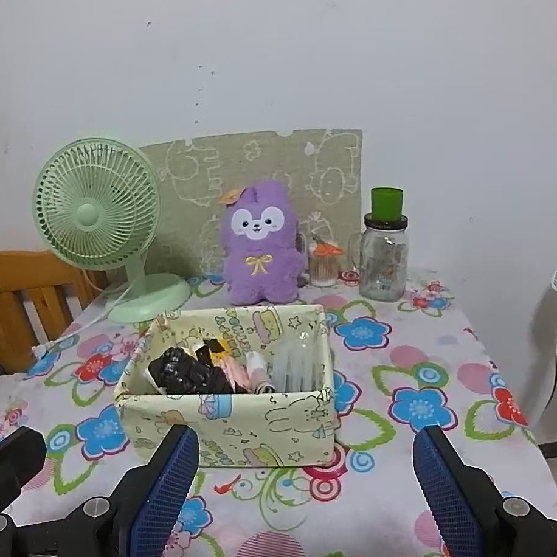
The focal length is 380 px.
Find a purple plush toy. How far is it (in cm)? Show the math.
Location: (258, 226)
Edge pixels: (223, 245), (295, 240)
Size in the image = √((295 - 223)² + (245 - 240)²) = 72 px
Physical size ≈ 12.4 cm
Distance from the camera = focal length · physical size / size in the image = 380 · 12.4 / 72 = 65.4 cm
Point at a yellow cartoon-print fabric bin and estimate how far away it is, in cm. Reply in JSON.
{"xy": [278, 429], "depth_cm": 31.0}
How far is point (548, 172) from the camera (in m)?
0.609
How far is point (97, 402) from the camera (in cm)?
43.3
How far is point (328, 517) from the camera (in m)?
0.300
